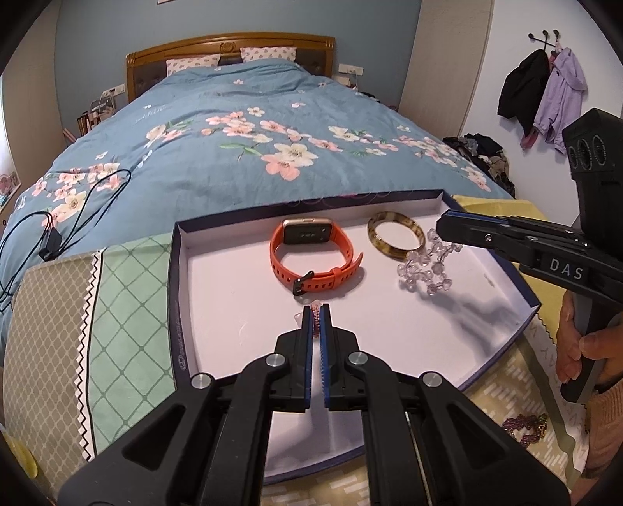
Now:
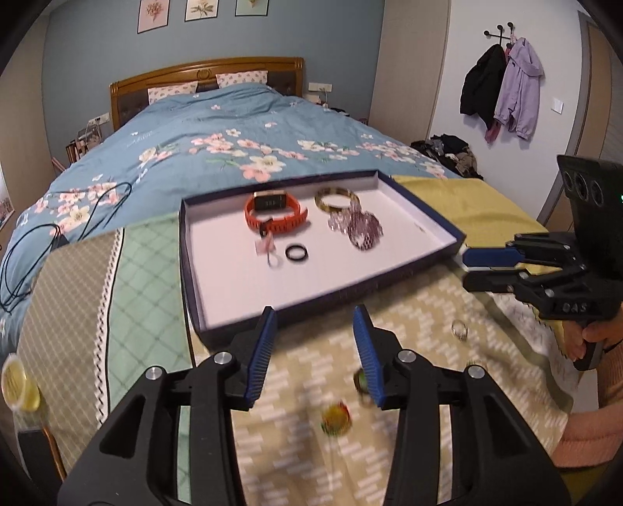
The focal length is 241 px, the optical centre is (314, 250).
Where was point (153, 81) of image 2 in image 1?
[172, 52]
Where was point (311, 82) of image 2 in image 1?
[342, 64]
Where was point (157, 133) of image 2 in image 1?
[170, 107]
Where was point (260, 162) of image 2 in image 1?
[287, 152]
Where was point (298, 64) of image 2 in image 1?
[329, 44]
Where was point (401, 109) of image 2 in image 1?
[434, 102]
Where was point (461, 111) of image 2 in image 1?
[499, 112]
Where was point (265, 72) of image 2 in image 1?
[293, 49]
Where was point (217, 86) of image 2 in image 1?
[241, 61]
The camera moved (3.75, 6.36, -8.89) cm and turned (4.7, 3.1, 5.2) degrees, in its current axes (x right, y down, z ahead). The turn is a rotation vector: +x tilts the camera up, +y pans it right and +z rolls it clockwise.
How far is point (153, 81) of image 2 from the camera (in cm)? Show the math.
Match in image 1: (172, 52)
Lens distortion: too large to triangulate
Depth by eye ≈ 128.9 cm
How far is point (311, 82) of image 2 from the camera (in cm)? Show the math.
Match in image 1: (342, 64)
Lens distortion: too large to triangulate
Depth by eye ≈ 196.8 cm
